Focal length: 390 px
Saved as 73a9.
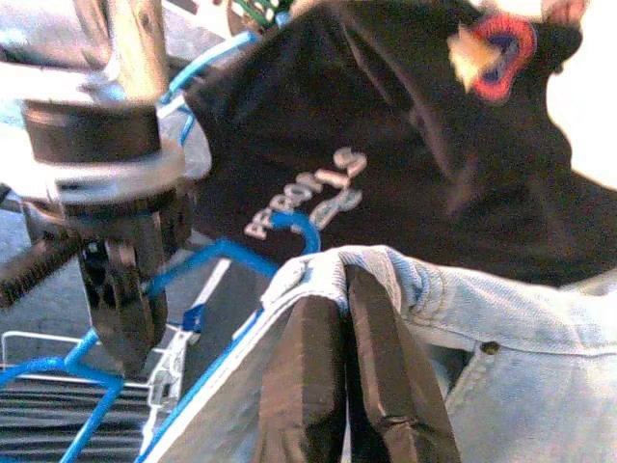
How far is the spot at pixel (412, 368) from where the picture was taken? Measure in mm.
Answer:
Approximately 67 millimetres.
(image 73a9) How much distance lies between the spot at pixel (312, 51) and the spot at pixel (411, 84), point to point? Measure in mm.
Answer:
Roughly 86 millimetres in a straight line.
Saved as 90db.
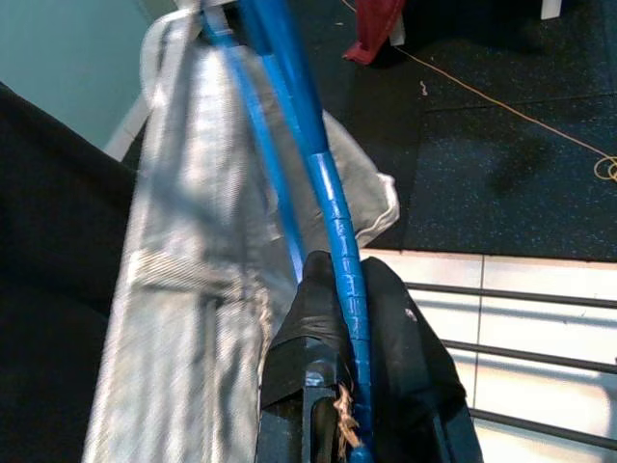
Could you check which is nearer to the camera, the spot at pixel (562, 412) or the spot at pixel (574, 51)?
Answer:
Should be the spot at pixel (562, 412).
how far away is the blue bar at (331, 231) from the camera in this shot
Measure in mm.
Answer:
It's about 80 millimetres away.
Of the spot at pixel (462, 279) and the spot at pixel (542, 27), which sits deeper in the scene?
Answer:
The spot at pixel (542, 27), I'd say.
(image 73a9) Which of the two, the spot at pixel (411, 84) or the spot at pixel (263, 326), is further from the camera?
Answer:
I'd go with the spot at pixel (411, 84).
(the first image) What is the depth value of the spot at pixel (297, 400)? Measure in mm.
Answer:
Somewhere near 60 millimetres.
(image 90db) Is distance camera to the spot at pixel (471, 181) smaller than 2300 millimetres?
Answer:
yes
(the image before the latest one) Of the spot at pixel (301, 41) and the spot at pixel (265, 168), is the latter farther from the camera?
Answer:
yes
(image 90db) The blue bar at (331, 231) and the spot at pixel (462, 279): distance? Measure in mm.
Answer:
The distance is about 867 millimetres.
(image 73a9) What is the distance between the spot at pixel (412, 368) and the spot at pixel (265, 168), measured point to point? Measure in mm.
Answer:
Just about 391 millimetres.
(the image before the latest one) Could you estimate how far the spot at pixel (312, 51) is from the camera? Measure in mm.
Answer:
That's 316 millimetres.
